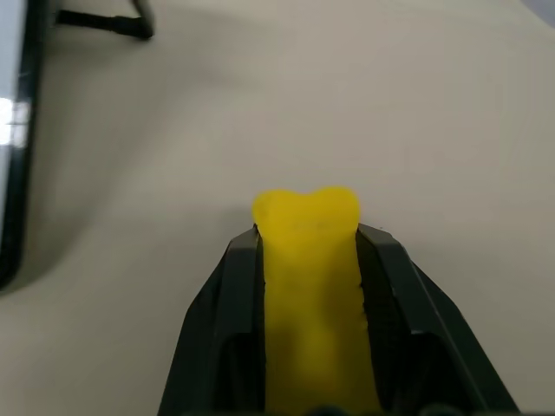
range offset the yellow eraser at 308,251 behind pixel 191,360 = 28mm
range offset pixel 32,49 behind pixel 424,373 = 30mm
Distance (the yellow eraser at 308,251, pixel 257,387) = 35mm
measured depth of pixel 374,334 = 75mm
